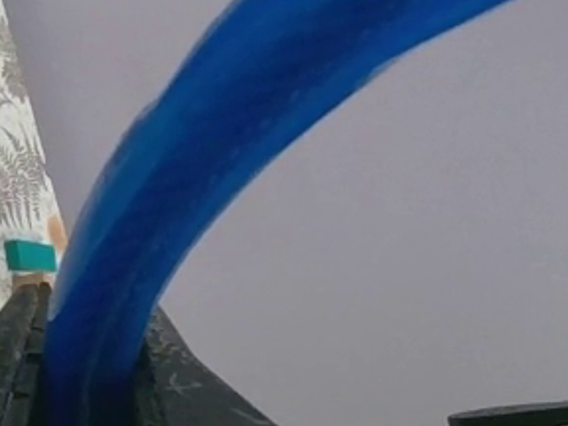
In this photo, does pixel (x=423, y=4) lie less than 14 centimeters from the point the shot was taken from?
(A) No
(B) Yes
B
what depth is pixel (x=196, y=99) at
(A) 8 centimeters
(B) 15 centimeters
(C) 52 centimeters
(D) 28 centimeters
A
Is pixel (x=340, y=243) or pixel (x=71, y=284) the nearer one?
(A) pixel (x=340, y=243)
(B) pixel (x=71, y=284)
B
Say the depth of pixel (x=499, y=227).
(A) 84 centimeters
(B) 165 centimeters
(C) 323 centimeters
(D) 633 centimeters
A
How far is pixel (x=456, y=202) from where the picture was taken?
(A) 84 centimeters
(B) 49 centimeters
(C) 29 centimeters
A
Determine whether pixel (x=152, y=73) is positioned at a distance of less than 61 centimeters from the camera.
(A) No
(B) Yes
A
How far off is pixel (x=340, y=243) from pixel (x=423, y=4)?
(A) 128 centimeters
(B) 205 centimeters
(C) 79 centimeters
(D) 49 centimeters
C
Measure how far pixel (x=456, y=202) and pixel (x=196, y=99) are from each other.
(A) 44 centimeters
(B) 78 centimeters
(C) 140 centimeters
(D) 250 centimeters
B
